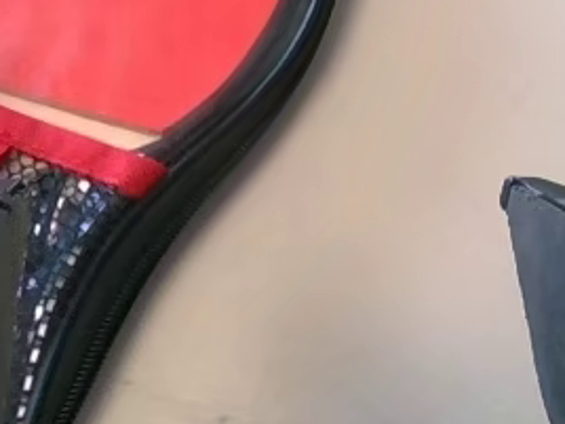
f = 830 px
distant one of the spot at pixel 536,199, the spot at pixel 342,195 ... the spot at pixel 342,195
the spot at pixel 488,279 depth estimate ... 0.25 metres
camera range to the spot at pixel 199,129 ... 0.24 metres
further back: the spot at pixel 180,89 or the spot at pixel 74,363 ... the spot at pixel 180,89
